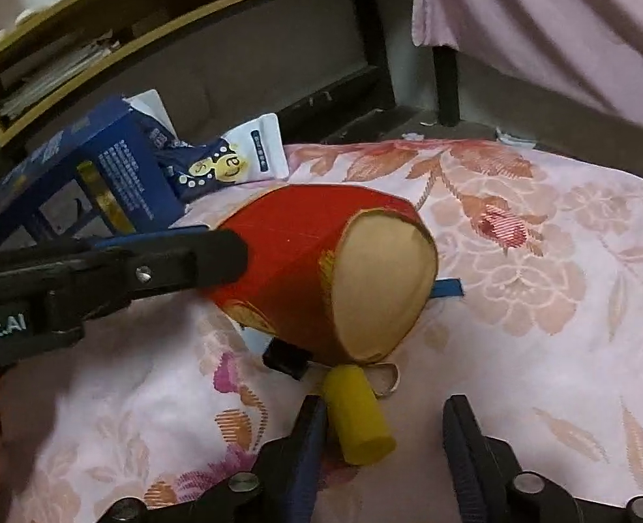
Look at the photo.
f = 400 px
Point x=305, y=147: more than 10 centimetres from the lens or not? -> Yes.
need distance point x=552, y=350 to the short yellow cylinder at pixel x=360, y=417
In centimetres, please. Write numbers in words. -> Eight centimetres.
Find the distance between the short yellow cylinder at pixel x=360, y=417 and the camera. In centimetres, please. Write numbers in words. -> Ten centimetres.
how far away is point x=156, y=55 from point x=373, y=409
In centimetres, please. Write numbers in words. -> One hundred six centimetres.
